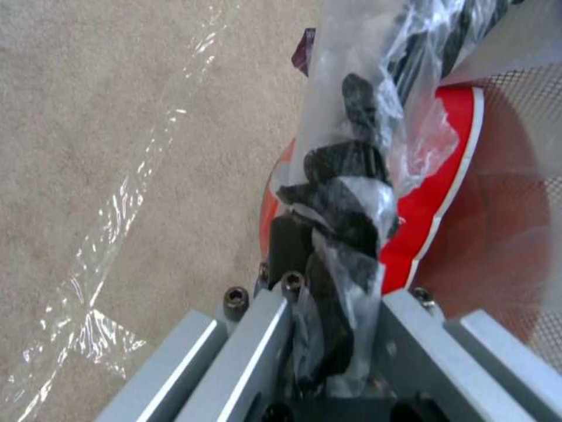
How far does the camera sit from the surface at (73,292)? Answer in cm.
35.9
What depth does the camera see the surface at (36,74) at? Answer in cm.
37.9
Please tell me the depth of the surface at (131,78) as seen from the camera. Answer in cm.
42.1
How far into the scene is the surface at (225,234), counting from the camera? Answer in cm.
44.3
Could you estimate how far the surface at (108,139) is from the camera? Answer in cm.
39.7
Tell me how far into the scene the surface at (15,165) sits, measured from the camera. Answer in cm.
35.5
